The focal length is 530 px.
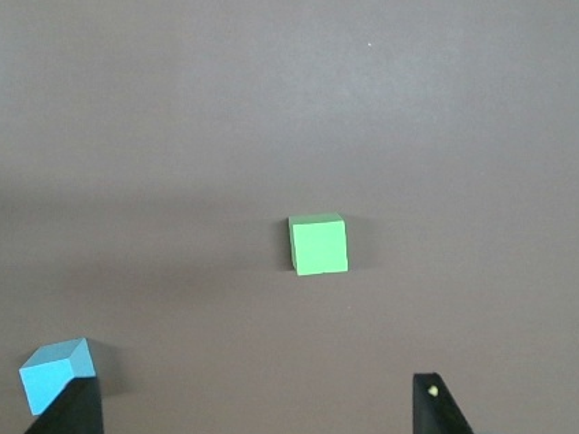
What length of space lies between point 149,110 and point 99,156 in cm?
8.3

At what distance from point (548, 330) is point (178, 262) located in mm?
486

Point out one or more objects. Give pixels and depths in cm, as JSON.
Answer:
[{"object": "teal-blue cube", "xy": [56, 374], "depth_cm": 61.4}, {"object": "green cube", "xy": [318, 243], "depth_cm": 60.3}]

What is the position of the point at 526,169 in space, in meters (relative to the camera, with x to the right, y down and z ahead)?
(0.296, -0.060, 0.656)

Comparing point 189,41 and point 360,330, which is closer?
point 189,41

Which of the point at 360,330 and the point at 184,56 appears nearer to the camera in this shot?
the point at 184,56

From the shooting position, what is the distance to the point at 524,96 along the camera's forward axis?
64.0 cm

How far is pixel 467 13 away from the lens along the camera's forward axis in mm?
619

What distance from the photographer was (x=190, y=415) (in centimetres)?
69.7

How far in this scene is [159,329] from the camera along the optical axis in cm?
67.5

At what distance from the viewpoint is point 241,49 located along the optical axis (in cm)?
61.7

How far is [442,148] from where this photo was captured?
0.647 m

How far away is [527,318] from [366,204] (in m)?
0.263

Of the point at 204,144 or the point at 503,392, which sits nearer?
the point at 204,144

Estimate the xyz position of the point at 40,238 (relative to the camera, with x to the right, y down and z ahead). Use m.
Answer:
(-0.304, 0.026, 0.649)

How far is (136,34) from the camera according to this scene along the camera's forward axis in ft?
2.000

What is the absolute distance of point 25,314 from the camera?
2.179ft

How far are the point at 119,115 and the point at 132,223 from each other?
0.131 m
